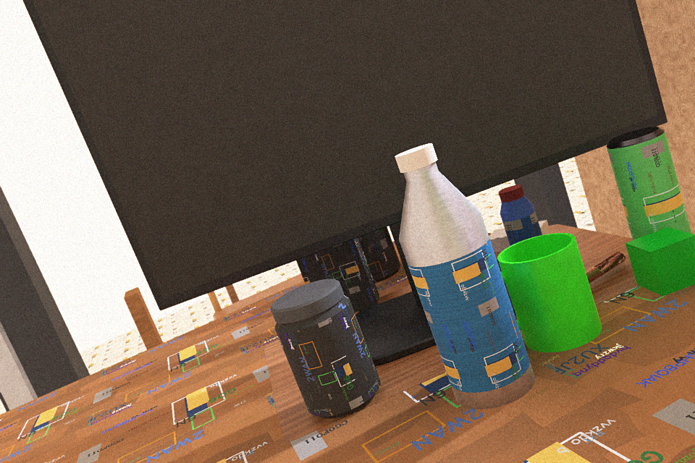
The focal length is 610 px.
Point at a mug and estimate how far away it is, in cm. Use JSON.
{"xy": [550, 292], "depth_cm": 50.8}
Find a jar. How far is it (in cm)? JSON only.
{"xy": [326, 349], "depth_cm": 53.0}
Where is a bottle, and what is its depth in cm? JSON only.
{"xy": [460, 287], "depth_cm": 45.4}
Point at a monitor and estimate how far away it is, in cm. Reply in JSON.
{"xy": [325, 118], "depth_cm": 65.7}
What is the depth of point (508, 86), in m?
0.663
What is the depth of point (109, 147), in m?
0.648
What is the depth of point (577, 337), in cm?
51.5
